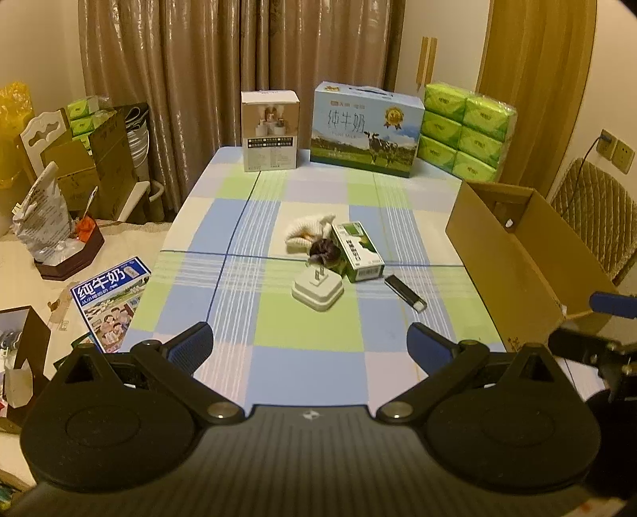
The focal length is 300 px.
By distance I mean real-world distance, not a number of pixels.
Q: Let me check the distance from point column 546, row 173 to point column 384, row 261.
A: About 916 mm, straight-line.
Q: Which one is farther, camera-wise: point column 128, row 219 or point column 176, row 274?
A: That's point column 128, row 219.
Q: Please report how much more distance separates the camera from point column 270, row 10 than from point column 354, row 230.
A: 571 mm farther.
